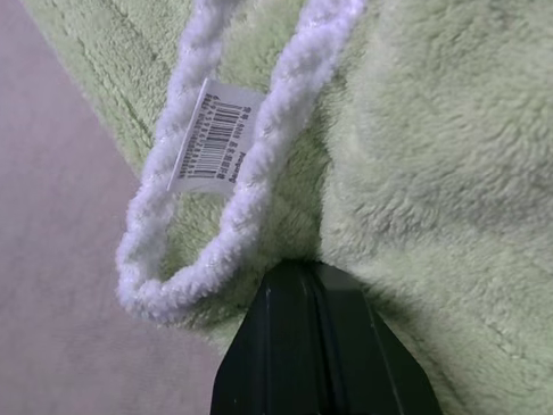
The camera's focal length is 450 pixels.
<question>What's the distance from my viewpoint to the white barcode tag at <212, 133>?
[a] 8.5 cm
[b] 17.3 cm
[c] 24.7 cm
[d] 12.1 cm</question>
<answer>[a]</answer>
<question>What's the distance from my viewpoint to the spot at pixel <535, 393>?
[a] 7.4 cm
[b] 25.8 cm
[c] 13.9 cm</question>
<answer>[a]</answer>
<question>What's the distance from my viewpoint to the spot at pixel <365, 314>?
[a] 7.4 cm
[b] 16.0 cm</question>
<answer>[a]</answer>
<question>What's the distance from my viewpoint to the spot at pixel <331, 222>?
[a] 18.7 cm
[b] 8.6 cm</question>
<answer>[b]</answer>
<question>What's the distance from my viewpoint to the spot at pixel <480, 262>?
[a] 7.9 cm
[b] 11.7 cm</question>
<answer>[a]</answer>
